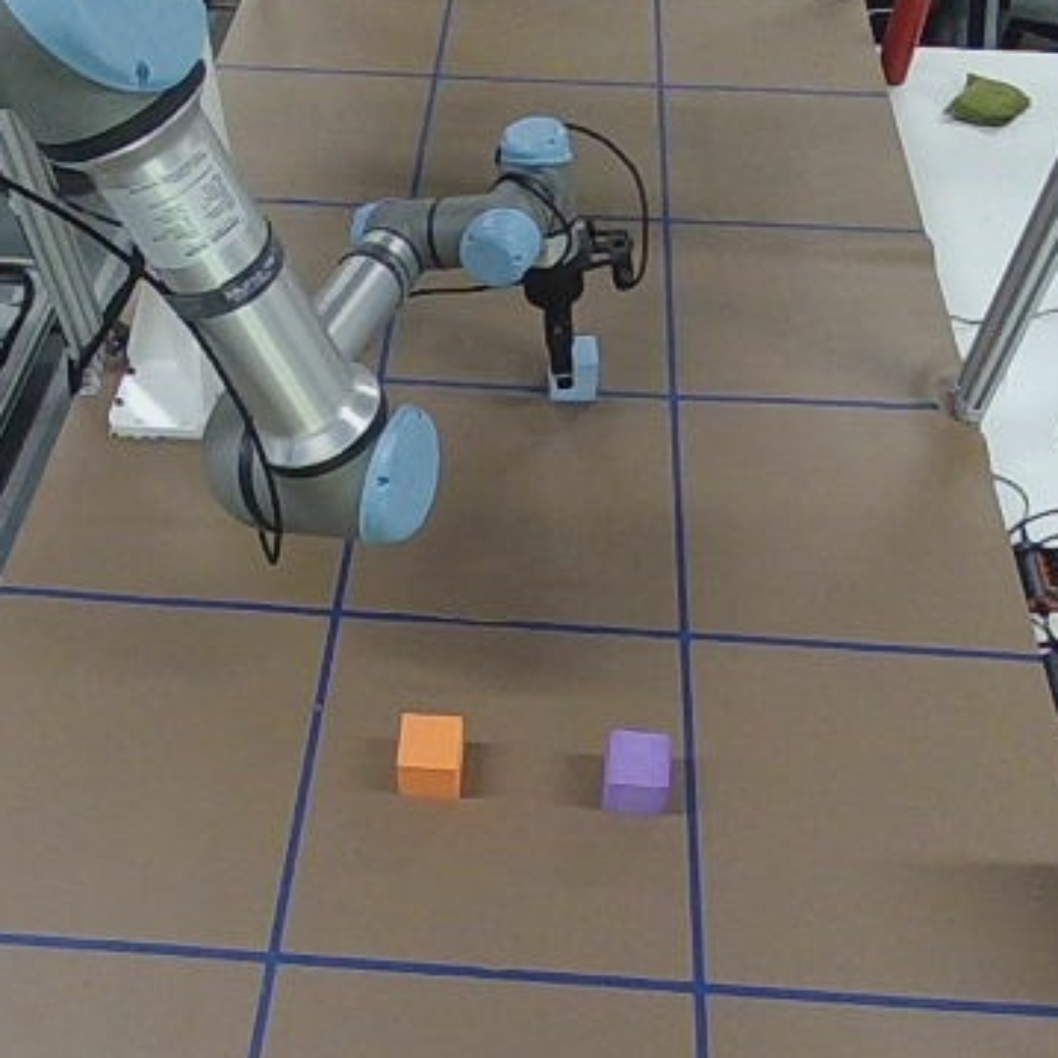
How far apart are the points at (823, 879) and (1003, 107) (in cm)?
170.4
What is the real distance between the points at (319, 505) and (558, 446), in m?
0.566
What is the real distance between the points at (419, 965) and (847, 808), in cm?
46.0
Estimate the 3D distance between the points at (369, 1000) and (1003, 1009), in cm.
57.6
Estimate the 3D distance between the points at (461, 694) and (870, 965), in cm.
48.7
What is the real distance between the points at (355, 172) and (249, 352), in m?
1.126
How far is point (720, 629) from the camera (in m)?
1.240
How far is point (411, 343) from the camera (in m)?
1.516
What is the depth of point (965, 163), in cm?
196.1
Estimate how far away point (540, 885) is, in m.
1.057
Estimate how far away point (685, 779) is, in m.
1.125
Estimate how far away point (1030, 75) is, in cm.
213.2
